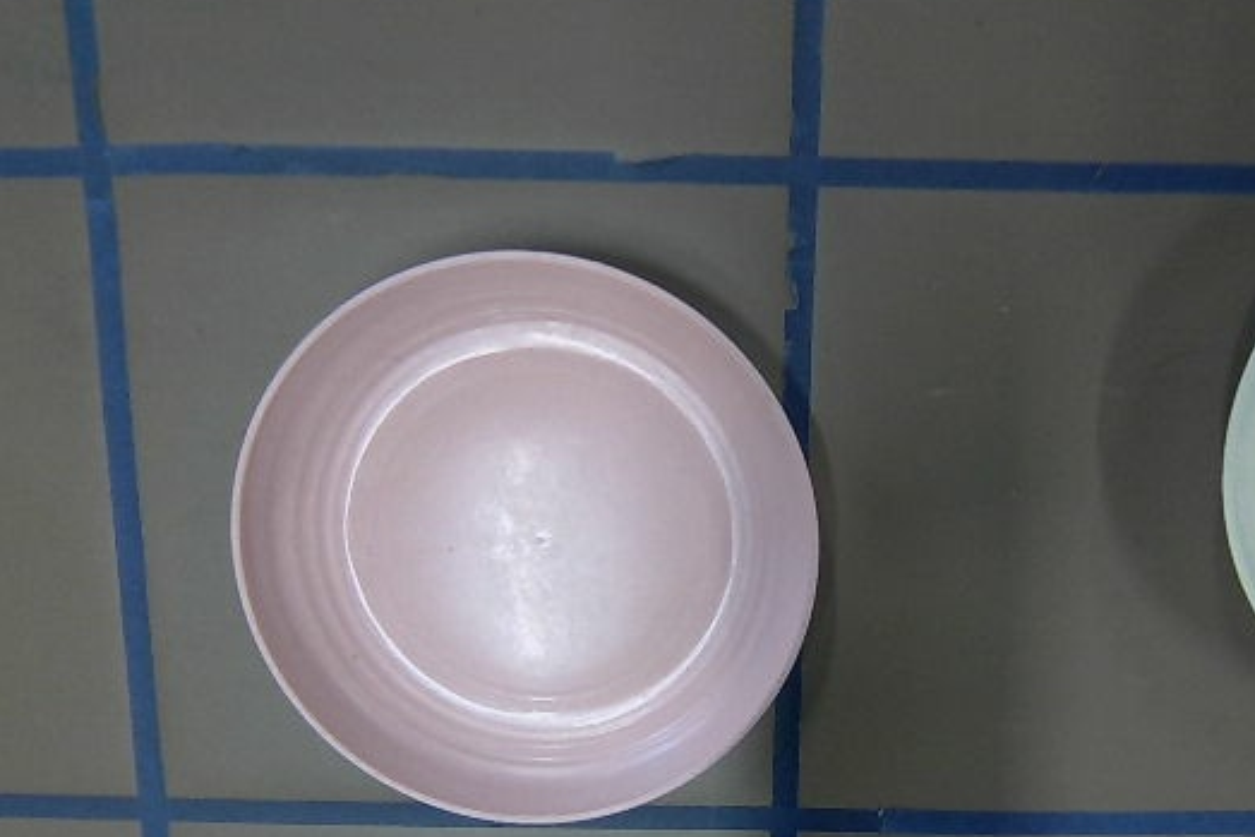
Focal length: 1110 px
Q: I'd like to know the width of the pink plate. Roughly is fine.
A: 8 in
